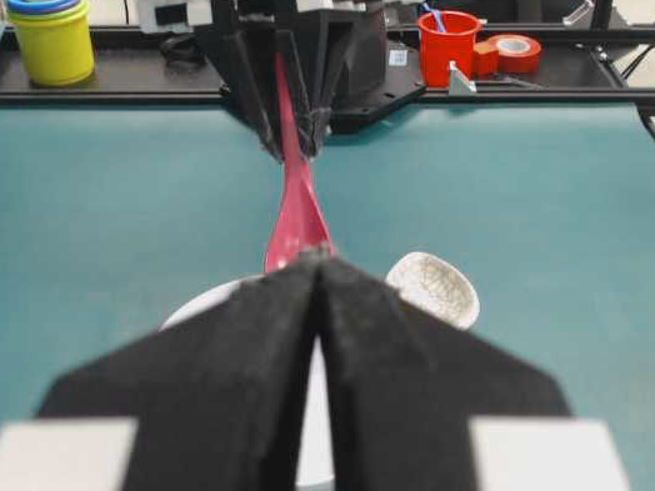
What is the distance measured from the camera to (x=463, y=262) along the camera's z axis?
23.96 inches

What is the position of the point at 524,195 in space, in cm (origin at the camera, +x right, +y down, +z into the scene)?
(16.8, -4.3, 68.3)

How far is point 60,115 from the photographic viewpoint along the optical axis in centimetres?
79.1

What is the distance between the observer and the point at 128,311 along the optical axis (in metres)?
0.563

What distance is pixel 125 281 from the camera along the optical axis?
0.588m

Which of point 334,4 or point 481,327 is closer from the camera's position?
point 334,4

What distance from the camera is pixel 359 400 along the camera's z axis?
64 mm

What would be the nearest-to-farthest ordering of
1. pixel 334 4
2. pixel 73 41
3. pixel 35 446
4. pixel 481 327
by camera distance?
pixel 35 446
pixel 334 4
pixel 481 327
pixel 73 41

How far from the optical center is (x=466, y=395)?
65mm

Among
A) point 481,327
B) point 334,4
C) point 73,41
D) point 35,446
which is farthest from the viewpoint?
point 73,41

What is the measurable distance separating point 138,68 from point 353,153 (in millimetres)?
298

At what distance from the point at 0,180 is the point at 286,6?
458mm

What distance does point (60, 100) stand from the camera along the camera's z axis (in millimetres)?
806

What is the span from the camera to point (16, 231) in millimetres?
636

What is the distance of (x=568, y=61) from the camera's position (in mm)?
922

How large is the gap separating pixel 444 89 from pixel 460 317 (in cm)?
37.8

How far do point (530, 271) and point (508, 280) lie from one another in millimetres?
22

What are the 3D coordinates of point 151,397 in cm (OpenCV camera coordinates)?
(-1.4, 1.2, 6.5)

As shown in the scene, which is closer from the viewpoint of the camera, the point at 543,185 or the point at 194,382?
the point at 194,382

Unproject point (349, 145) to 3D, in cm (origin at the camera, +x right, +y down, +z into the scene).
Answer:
(2.1, -9.4, 75.1)

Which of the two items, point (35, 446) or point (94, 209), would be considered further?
point (94, 209)

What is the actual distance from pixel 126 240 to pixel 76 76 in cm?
30.8

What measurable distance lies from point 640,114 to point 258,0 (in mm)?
592
